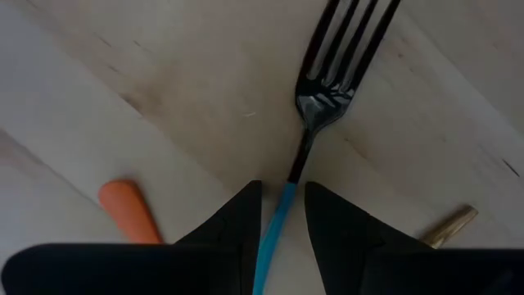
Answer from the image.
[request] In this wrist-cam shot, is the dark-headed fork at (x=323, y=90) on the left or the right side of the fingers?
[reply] Right
